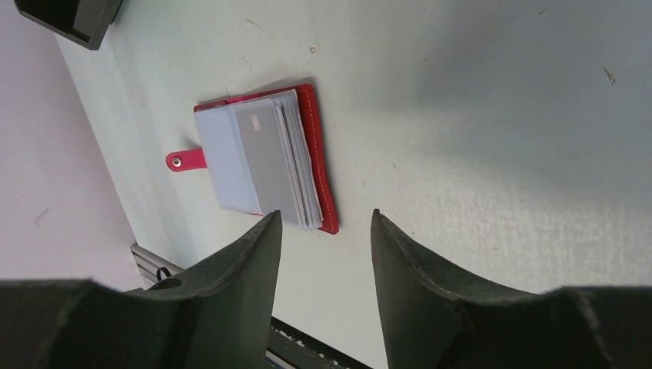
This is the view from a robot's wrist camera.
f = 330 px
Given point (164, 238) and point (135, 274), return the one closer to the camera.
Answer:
Point (164, 238)
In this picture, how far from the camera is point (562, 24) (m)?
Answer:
0.119m
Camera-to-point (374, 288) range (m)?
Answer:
0.236m
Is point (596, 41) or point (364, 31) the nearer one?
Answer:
Point (596, 41)
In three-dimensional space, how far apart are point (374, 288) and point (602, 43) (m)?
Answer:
0.185m
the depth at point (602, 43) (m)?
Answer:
0.114m
